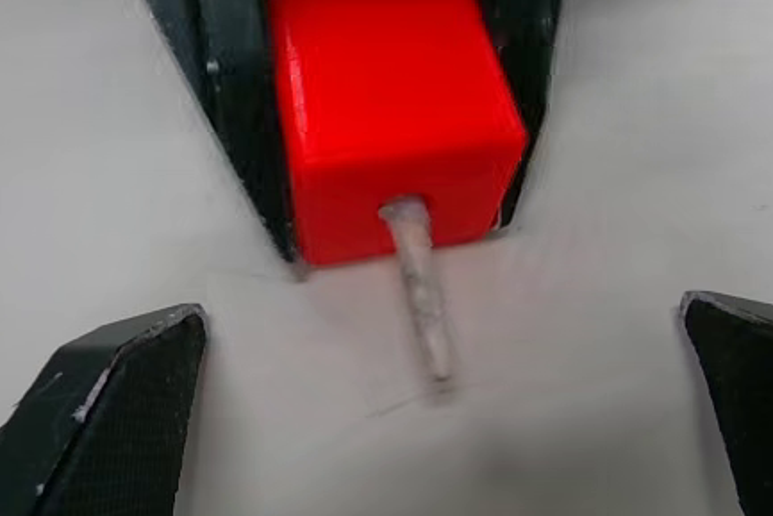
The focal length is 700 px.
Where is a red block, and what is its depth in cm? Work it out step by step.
Location: (397, 100)
Opposite edges: (282, 129), (510, 98)
Size in the image = sqrt((510 - 282)^2 + (129 - 98)^2) = 230 px
Actual size: about 2.9 cm
Depth = focal length * actual size / size in the image = 700 * 2.9 / 230 = 8.8 cm
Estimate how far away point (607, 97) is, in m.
0.119
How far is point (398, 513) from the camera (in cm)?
9.5
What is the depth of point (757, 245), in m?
0.109
